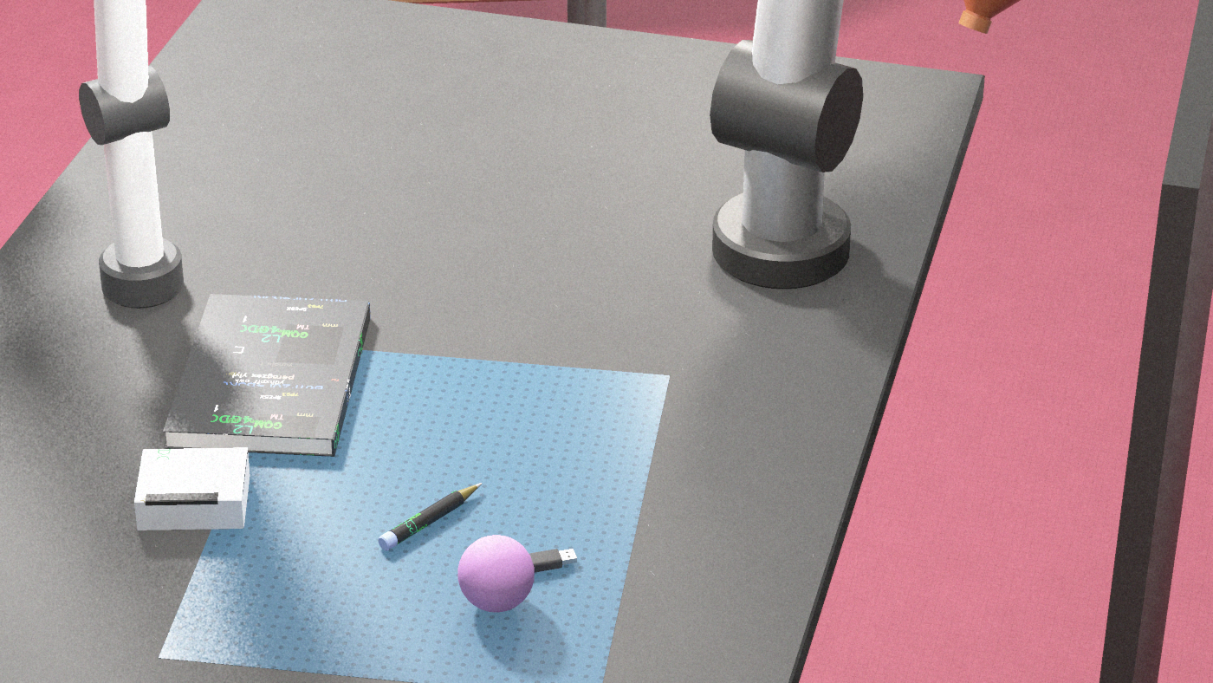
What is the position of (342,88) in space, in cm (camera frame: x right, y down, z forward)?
(-25.4, -24.4, 283.4)

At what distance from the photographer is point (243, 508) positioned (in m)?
2.255

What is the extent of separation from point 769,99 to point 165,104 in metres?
0.503

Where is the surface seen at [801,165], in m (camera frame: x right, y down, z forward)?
(0.165, -0.149, 2.490)

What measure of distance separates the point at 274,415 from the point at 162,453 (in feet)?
0.345

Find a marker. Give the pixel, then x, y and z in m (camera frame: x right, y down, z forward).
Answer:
(425, 517), at (-0.139, 0.135, 2.255)

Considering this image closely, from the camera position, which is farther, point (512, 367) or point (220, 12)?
point (220, 12)

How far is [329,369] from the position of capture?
2.408m

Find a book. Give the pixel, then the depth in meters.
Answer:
(269, 375), 2.401 meters

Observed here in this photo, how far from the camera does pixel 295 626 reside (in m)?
2.164

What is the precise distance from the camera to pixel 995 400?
3712 millimetres

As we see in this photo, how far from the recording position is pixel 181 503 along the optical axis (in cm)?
224.4

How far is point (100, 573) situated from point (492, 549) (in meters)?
0.306

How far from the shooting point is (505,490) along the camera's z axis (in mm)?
2302

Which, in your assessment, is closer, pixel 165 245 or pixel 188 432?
pixel 188 432

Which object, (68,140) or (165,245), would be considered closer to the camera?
(165,245)

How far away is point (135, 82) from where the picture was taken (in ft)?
7.890

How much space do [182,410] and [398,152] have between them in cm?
46.2

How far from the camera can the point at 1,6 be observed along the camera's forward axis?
4.588m
